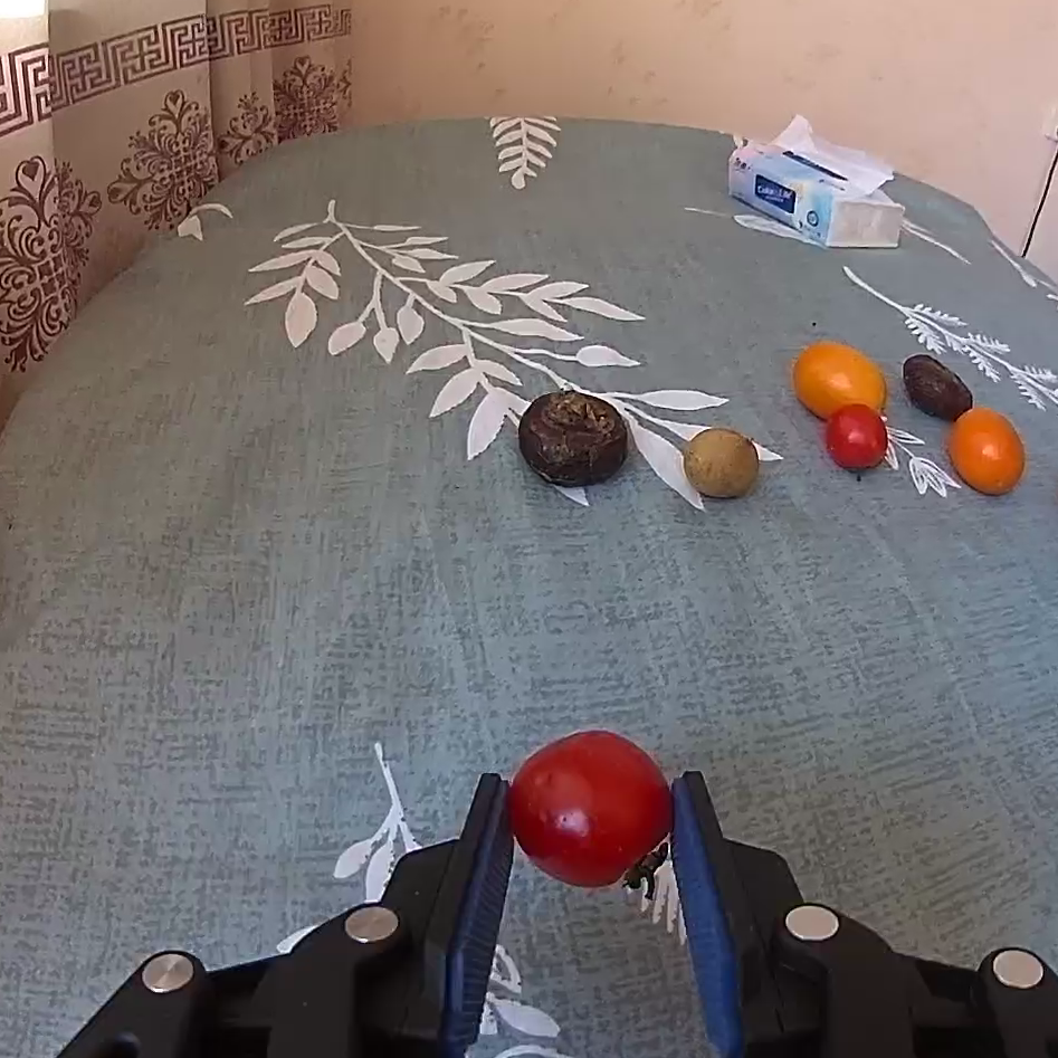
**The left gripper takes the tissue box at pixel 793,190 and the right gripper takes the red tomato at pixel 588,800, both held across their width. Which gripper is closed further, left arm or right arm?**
right arm

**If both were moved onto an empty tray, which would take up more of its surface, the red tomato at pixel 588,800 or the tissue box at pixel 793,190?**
the tissue box

